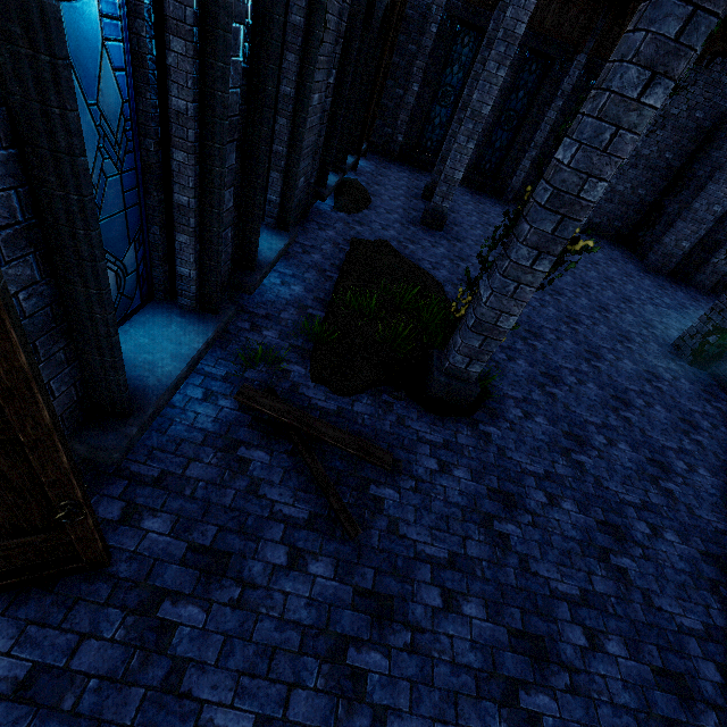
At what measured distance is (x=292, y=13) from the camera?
482 cm

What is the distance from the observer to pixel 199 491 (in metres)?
3.50

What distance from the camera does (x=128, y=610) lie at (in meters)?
2.72

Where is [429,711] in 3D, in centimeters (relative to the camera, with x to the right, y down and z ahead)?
(51, 267, 279)

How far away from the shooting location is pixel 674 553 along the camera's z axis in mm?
4629

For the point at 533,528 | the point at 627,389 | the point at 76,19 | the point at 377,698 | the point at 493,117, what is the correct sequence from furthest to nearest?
1. the point at 493,117
2. the point at 627,389
3. the point at 533,528
4. the point at 377,698
5. the point at 76,19

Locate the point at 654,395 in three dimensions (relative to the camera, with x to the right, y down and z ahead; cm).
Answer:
(609, 68, 760)

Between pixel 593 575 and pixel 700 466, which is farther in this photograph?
pixel 700 466

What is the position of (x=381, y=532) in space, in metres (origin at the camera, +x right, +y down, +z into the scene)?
(0.18, 1.73, 3.72)

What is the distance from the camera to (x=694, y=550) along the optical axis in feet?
15.7

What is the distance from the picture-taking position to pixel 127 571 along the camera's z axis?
2.88 meters

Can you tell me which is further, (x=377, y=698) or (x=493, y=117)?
(x=493, y=117)

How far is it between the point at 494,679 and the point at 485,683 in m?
0.10

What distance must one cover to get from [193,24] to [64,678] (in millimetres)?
4666

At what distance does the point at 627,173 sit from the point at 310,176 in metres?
16.1

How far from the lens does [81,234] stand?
6.84ft

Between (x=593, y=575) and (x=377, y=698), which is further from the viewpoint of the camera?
(x=593, y=575)

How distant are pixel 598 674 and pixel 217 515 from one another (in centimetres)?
379

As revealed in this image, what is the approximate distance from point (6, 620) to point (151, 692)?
1.12 m

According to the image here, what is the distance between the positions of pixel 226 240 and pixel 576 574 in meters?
5.68

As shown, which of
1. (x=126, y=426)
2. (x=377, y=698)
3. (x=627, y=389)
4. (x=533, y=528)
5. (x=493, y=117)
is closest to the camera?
(x=377, y=698)

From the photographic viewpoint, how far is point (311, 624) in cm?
298

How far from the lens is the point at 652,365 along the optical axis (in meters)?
8.70
